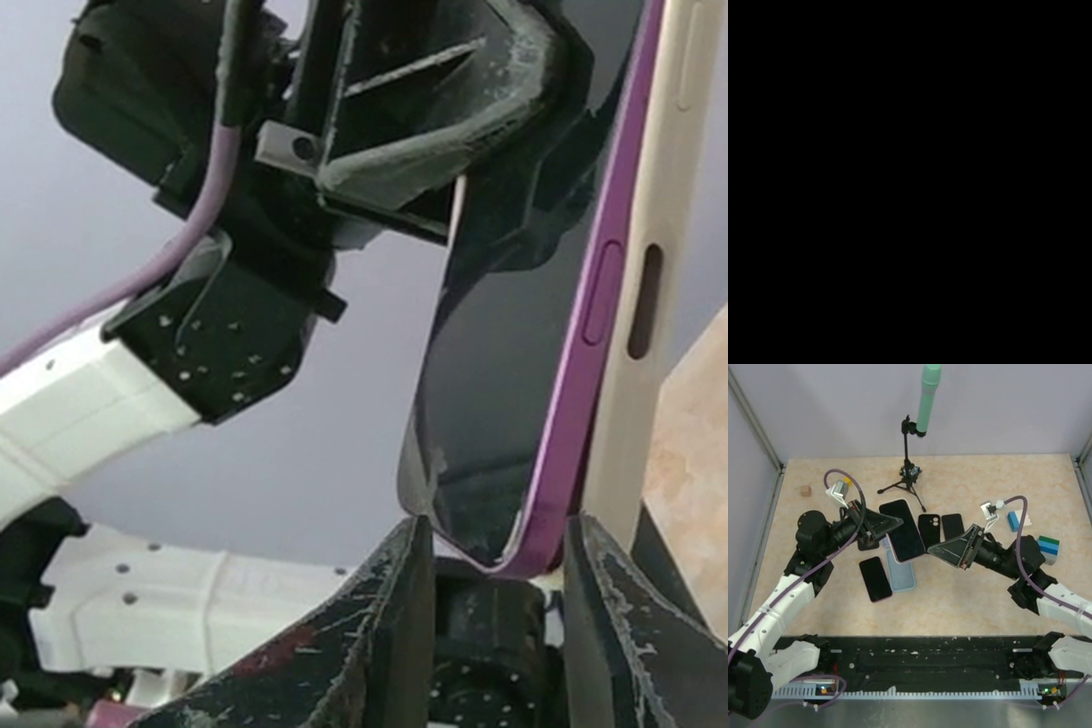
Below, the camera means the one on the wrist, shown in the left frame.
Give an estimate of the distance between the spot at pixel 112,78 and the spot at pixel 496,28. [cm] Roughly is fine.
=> 17 centimeters
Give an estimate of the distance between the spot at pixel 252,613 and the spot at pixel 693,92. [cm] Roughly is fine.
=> 40 centimeters
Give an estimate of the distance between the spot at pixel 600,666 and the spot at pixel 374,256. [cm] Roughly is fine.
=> 67 centimeters
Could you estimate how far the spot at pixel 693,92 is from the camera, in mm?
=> 153 millimeters
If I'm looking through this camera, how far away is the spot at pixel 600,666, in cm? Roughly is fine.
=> 9 centimeters
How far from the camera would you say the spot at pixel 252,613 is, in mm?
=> 497 millimeters
